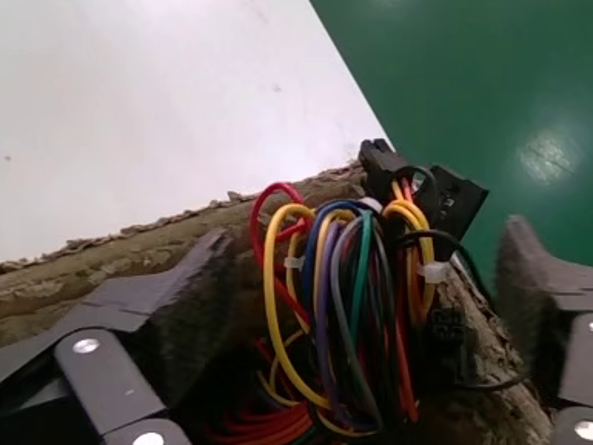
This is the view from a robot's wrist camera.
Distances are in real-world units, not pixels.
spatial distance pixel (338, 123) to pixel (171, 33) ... 18.1 cm
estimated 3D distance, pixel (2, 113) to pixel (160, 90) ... 12.9 cm
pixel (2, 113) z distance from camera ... 55.7 cm
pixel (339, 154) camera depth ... 55.7 cm
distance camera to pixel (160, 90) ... 58.1 cm
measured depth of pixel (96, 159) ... 53.7 cm
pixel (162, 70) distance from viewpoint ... 59.3 cm
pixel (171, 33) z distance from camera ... 62.0 cm
